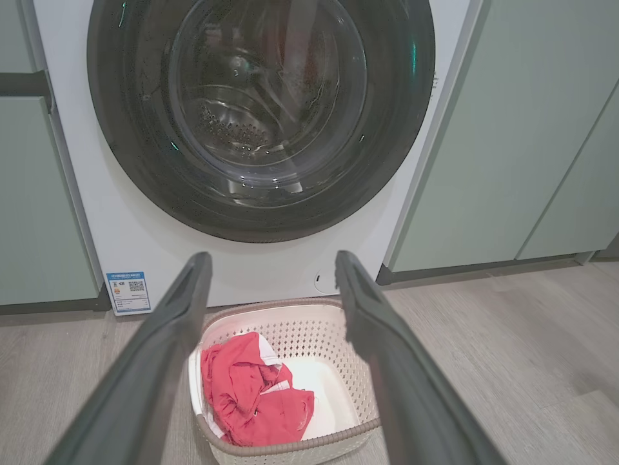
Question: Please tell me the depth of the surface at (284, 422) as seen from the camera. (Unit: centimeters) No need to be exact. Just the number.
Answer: 49

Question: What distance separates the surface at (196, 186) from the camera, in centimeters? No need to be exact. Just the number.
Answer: 50

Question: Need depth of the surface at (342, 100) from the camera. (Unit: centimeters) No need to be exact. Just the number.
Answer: 53

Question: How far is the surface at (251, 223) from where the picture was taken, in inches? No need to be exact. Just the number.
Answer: 22

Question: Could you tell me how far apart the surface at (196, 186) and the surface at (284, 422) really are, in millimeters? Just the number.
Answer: 393

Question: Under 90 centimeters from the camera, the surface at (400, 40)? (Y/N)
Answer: Y

